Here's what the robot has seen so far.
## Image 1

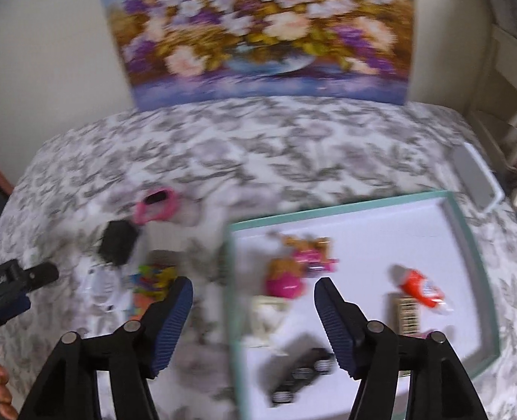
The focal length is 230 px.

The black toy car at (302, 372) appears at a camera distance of 6.2 inches.
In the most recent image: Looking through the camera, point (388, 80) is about 13.5 inches away.
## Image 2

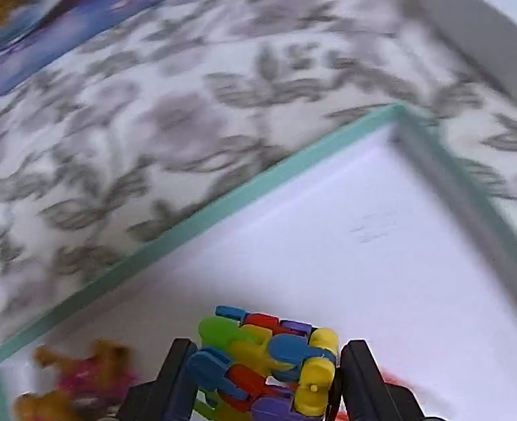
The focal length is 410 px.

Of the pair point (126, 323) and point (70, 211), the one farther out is point (70, 211).
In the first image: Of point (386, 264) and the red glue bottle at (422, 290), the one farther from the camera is point (386, 264).
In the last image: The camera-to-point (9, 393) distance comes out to 8.2 inches.
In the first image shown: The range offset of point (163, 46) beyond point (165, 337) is 10.7 inches.
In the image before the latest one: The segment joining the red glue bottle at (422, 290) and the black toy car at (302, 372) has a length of 5.5 inches.
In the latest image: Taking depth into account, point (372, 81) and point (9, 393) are 11.9 inches apart.
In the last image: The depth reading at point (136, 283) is 8.5 inches.
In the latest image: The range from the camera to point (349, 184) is 8.5 inches.
